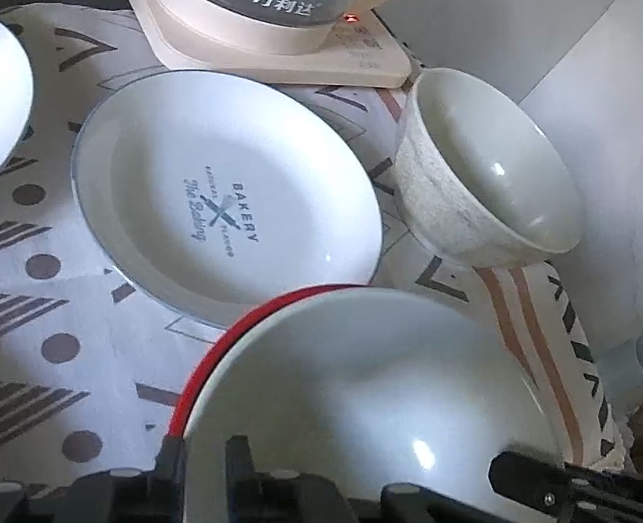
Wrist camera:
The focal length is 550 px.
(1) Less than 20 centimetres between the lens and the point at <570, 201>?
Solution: No
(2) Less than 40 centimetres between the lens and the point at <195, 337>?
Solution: Yes
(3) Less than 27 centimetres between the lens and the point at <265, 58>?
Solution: No
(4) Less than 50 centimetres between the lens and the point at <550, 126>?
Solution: No
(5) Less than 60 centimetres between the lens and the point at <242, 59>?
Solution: Yes
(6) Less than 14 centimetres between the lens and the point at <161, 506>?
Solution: Yes
